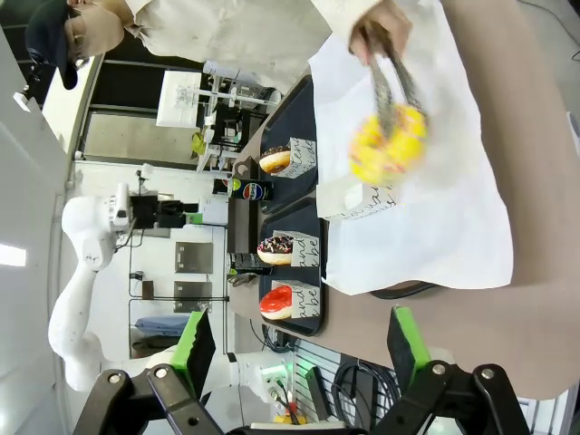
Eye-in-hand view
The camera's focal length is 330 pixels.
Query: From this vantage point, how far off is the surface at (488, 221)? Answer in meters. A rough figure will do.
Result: 0.25 m
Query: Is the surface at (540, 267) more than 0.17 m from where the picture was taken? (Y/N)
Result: Y
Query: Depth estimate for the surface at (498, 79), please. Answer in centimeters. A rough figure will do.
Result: 27 cm
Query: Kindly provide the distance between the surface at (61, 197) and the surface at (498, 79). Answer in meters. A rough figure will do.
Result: 4.51 m
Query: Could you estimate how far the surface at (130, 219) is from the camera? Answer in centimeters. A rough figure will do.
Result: 67 cm
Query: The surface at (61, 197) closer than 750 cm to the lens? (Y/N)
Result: Y
